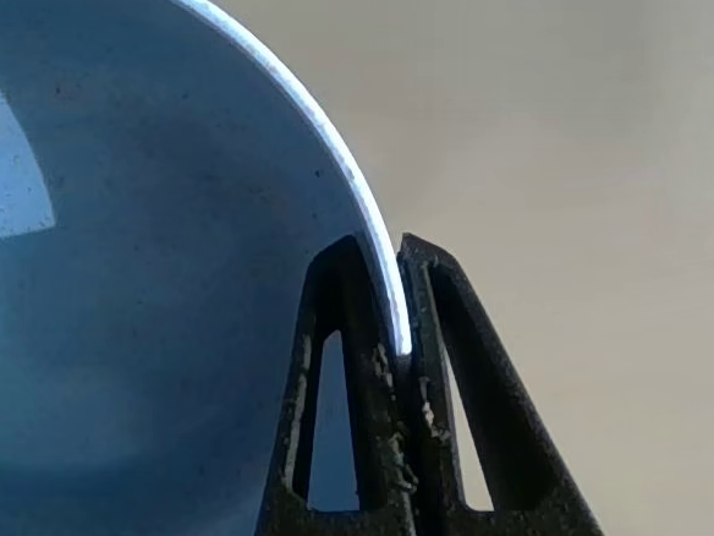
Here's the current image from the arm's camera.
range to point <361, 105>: 219 mm
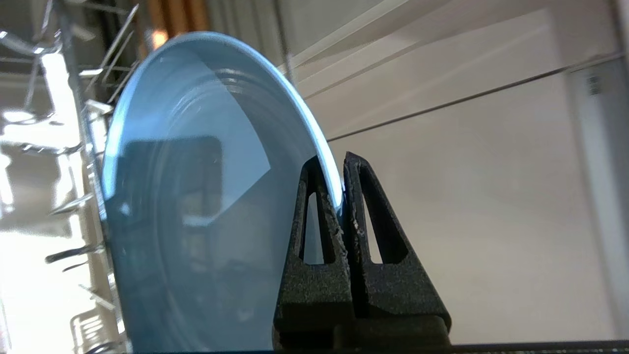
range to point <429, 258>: 327 mm
